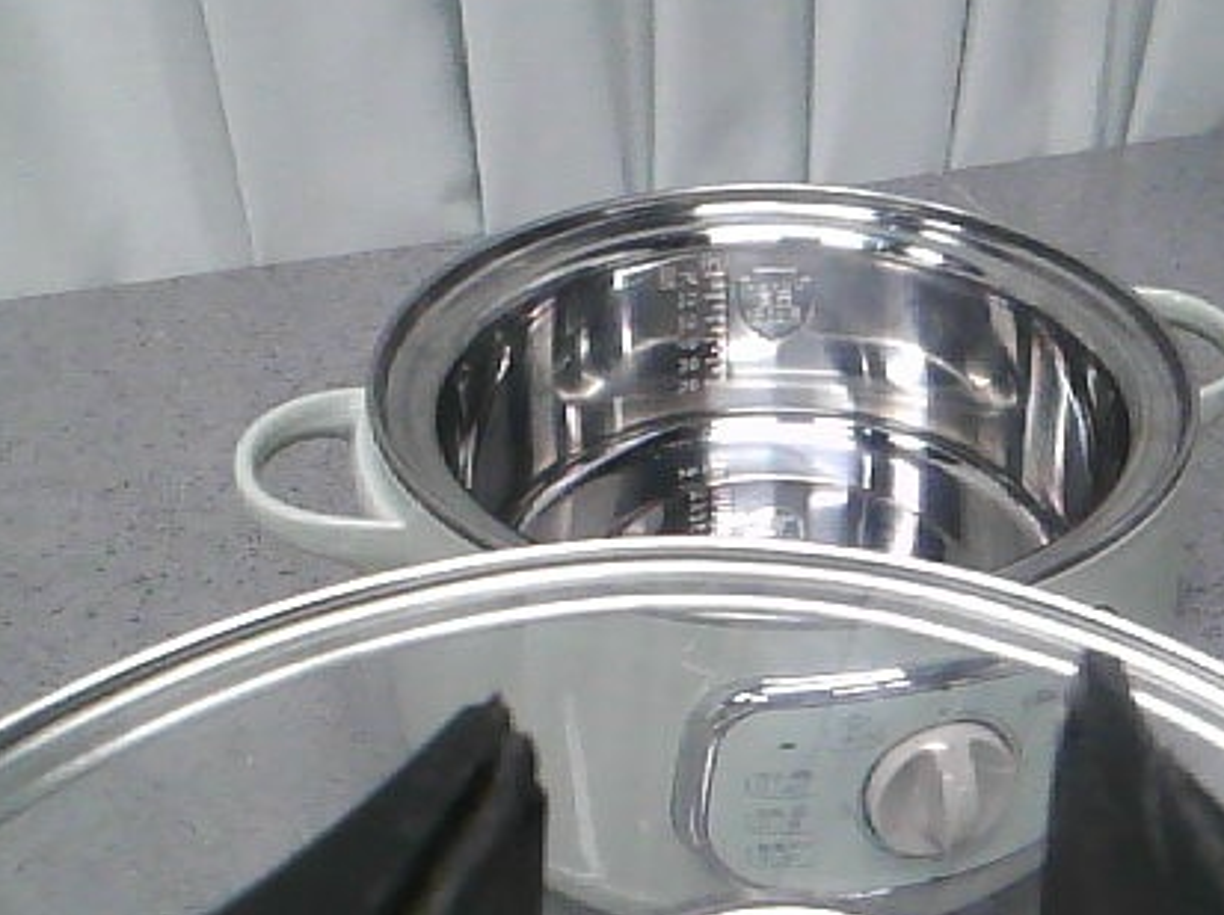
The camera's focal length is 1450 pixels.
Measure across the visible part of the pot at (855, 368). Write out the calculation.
Real size ≈ 23.0 cm
Opposite edges: (375, 363), (1206, 420)
Apparent size = sqrt((1206 - 375)^2 + (420 - 363)^2) = 833 px
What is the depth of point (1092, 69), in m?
0.89
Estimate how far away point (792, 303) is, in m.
0.52
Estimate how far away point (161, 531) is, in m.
0.56
